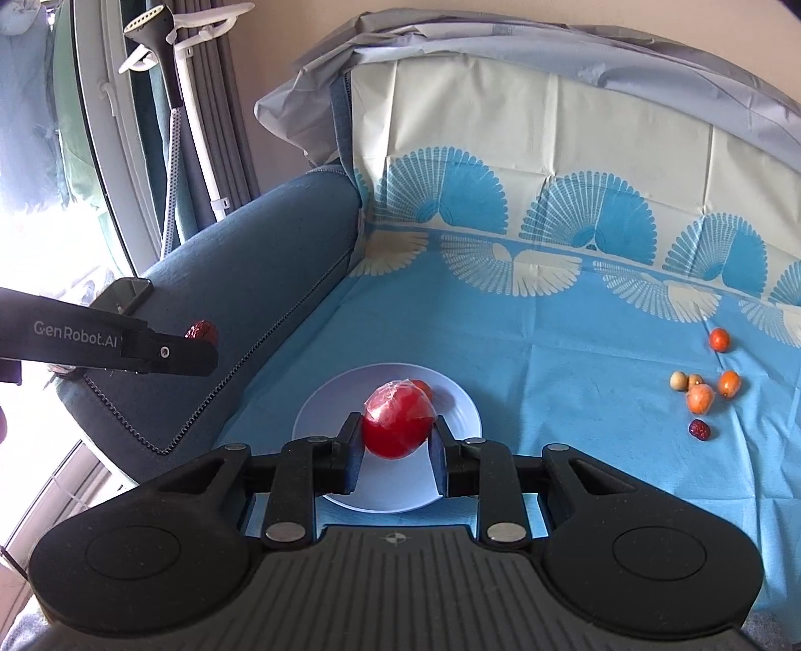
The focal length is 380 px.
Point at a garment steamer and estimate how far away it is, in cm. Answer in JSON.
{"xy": [165, 65], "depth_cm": 52.0}
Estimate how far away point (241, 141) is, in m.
0.929
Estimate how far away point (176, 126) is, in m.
0.611
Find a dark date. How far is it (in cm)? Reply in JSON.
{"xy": [700, 429], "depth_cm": 32.2}
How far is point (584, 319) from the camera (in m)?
0.516
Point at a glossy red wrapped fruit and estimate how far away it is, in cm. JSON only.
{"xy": [398, 419], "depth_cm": 12.7}
